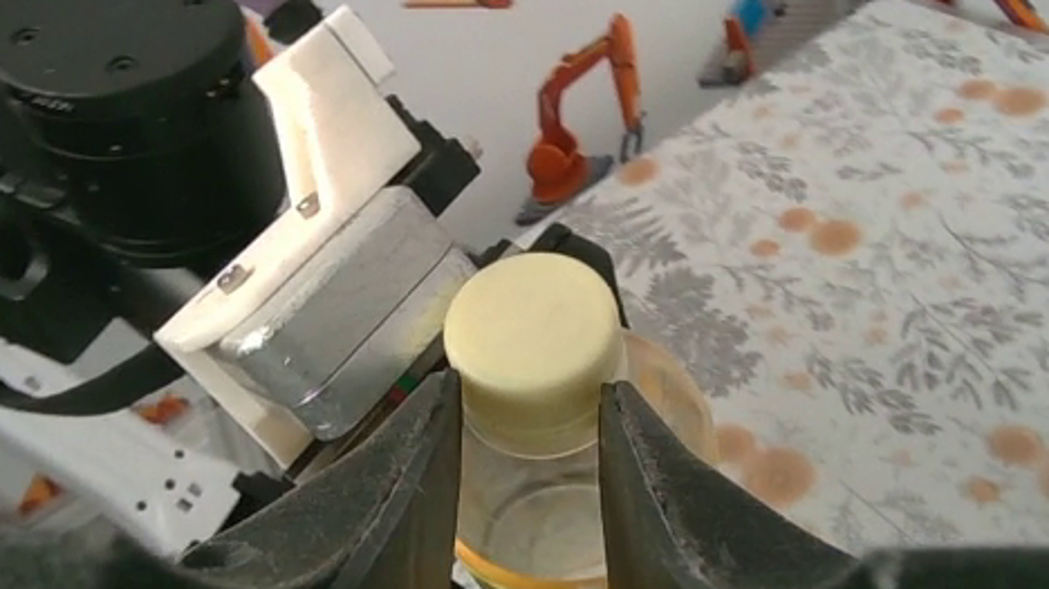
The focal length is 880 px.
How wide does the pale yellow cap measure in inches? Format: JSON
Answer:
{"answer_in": 1.1}
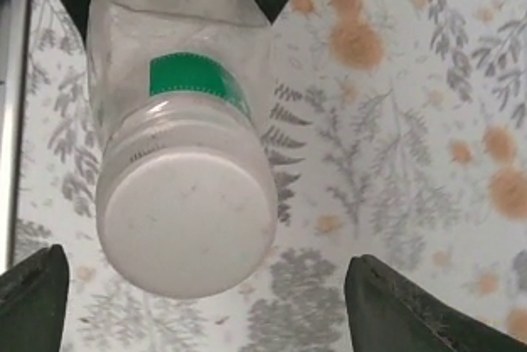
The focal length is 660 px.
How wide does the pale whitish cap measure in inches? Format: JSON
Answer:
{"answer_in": 1.5}
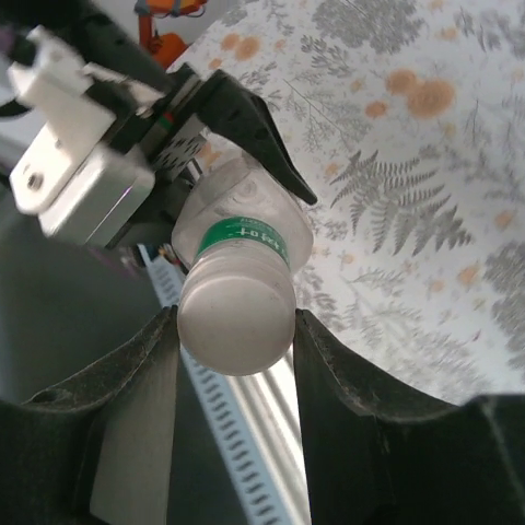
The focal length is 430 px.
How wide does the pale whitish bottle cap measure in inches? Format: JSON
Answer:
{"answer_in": 1.4}
